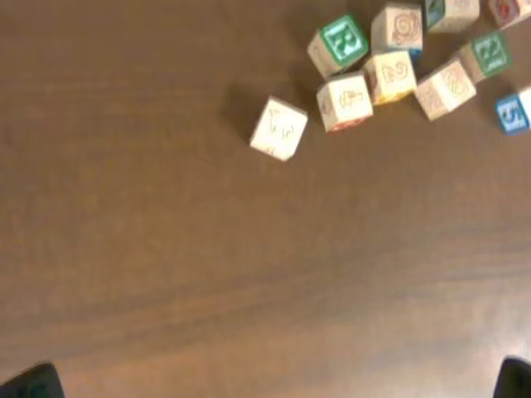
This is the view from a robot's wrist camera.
Would a left-to-right scan of this photo reach the block seen at (527, 107) before the plain pale cube seen at (397, 25)?
Answer: no
Tap the plain pale cube seen at (397, 25) on its left side, camera view. Does the plain pale cube seen at (397, 25) end up closer or farther, relative to the block seen at (527, 107)?
Answer: closer
